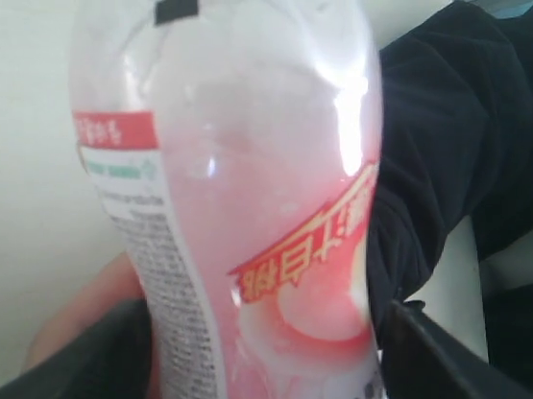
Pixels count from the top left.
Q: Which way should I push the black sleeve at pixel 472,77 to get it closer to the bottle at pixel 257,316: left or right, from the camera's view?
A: left
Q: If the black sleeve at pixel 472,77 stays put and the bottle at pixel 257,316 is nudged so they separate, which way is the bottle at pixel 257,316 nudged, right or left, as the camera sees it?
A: left
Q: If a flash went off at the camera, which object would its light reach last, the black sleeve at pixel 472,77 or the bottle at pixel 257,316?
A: the black sleeve
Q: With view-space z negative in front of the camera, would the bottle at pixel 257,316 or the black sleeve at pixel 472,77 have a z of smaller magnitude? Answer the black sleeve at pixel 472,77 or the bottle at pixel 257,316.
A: the bottle
